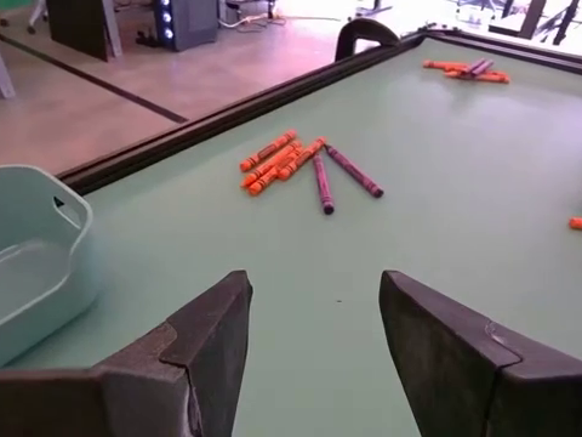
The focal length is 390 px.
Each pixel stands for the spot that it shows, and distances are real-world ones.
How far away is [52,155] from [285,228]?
164.9 cm

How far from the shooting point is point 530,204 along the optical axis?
0.344 metres

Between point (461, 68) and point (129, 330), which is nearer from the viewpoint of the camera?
point (129, 330)

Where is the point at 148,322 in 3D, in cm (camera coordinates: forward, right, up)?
(23.4, -8.7, -6.3)

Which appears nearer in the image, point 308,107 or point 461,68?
point 308,107

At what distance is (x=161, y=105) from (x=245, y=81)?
513 mm

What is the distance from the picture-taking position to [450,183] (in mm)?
364

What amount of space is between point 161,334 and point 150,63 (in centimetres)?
271.6

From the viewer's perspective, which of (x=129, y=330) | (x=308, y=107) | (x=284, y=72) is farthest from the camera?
(x=284, y=72)

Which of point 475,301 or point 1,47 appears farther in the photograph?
point 1,47

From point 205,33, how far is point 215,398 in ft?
9.873

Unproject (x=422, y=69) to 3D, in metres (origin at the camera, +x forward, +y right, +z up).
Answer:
(0.595, 0.197, 0.223)

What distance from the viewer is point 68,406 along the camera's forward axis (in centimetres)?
3.5

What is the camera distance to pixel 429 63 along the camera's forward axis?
0.601 metres

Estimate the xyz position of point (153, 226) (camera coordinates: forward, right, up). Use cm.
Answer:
(29.8, -10.6, -0.6)

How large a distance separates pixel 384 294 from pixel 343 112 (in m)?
0.397

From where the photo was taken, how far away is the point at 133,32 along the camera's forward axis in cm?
281.3

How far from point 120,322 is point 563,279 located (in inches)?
11.73

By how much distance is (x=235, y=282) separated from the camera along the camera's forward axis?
9.7 centimetres

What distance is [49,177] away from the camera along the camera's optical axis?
23.4 centimetres

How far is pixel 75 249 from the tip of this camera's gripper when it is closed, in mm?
152

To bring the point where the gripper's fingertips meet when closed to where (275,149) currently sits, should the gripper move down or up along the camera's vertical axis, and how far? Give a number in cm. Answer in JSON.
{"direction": "up", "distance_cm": 8.8}

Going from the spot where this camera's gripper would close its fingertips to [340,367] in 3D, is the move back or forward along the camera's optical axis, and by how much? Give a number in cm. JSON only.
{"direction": "forward", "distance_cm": 11.1}

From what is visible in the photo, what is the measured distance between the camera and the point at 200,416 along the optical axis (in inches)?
2.51

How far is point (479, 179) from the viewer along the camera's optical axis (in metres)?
0.372

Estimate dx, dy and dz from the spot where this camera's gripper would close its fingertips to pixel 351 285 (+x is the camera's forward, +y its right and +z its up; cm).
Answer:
(15.6, 3.4, -2.5)

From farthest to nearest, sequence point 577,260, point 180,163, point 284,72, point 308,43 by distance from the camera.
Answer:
point 308,43 → point 284,72 → point 180,163 → point 577,260
